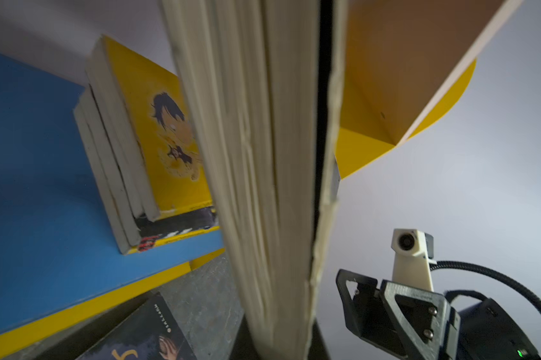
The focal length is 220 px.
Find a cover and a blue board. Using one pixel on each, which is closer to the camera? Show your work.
Cover: pixel (152, 95), depth: about 20.4 cm
Blue board: pixel (41, 259), depth: about 13.9 cm
Depths: 13.9 < 20.4
Closer: blue board
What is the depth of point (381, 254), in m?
0.652
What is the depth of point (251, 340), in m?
0.072
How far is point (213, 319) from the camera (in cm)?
40.0
